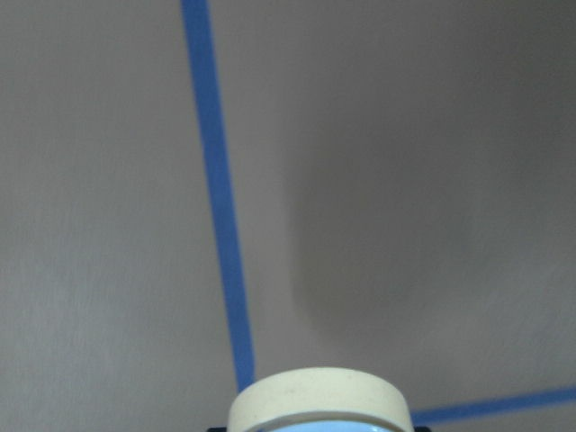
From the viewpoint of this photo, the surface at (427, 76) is 17.4 cm away.
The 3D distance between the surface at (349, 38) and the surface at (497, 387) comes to 19.6 cm.
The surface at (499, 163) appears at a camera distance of 18.7 cm.
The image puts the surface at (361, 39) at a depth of 16.7 cm.
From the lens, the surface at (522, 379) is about 22.6 cm away.
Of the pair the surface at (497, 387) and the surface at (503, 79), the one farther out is the surface at (497, 387).
